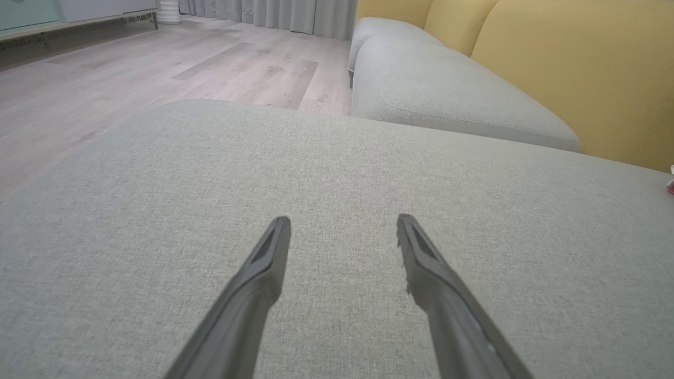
Question: Report the depth value at point (84, 103).
[A] 120 centimetres
[B] 50 centimetres
[C] 78 centimetres
[D] 184 centimetres
Answer: A

Question: In this image, which is closer: point (169, 89) or point (471, 203)?
[A] point (471, 203)
[B] point (169, 89)
Answer: A

Question: Between point (403, 338) and point (491, 199), what's closest to the camera?
[A] point (403, 338)
[B] point (491, 199)
Answer: A

Question: How far is point (108, 263) from where the picture was taken?
[A] 51 centimetres
[B] 31 centimetres
[C] 11 centimetres
[D] 18 centimetres
Answer: D

Question: Estimate how far from the lens point (309, 32) is.
[A] 353 centimetres
[B] 611 centimetres
Answer: A

Question: What's the 3D distance point (84, 103) to point (309, 32)?
[A] 142 centimetres
[B] 294 centimetres
[C] 33 centimetres
[D] 69 centimetres
Answer: B

Question: Give me the direct distance from point (108, 263) to point (471, 203).
[A] 56 centimetres
[B] 31 centimetres
Answer: B

